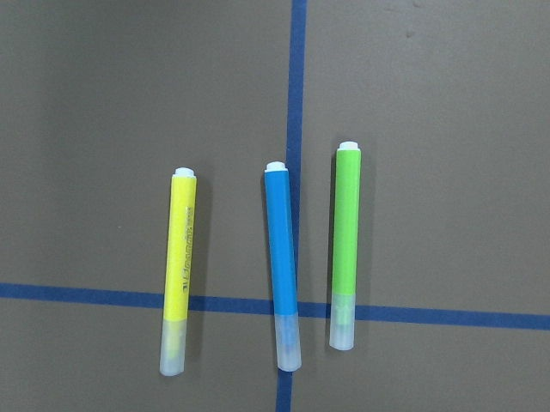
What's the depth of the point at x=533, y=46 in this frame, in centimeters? 26.5 cm.
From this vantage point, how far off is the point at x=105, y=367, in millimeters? 266 mm.
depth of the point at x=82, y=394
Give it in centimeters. 26.7 cm.
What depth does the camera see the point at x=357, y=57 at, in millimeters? 266 mm.
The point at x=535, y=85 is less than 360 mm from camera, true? Yes.
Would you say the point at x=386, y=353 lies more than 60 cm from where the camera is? No.
